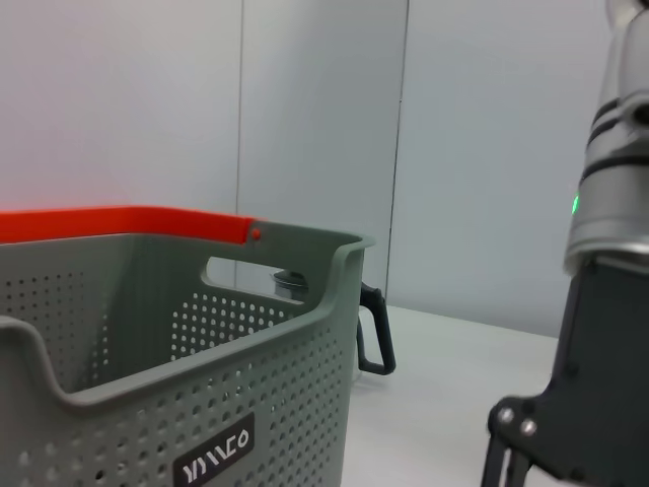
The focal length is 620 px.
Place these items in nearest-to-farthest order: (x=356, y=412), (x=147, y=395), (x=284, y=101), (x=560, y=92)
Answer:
(x=147, y=395), (x=356, y=412), (x=284, y=101), (x=560, y=92)

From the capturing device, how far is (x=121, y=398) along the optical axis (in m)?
0.246

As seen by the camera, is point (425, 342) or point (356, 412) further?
point (425, 342)

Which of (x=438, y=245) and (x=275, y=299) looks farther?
(x=438, y=245)

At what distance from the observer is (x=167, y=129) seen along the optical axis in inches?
23.72

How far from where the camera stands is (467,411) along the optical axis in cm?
62.4

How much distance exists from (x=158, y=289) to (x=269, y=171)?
0.252 metres

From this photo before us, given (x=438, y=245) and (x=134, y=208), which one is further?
(x=438, y=245)

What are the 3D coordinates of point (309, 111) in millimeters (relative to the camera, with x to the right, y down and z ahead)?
(-11, -179, 809)

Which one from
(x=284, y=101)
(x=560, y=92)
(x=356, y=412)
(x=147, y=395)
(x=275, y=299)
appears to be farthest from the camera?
(x=560, y=92)

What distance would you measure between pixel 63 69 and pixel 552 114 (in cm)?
68.7

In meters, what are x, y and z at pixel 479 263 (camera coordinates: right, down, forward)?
(0.255, 0.024, 0.981)

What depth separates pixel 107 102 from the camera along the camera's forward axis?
54.0cm

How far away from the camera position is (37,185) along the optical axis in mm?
491

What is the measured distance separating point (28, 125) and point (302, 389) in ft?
0.985

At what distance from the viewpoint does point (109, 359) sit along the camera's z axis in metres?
0.547

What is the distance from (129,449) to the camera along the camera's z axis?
0.258 m

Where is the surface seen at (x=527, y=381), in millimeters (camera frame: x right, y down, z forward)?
(241, 154, 715)

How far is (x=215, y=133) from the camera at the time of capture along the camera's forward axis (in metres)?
0.662

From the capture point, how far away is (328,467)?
0.416 metres

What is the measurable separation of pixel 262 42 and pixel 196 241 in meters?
0.290

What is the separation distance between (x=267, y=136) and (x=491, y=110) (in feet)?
1.294

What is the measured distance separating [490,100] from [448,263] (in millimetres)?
260
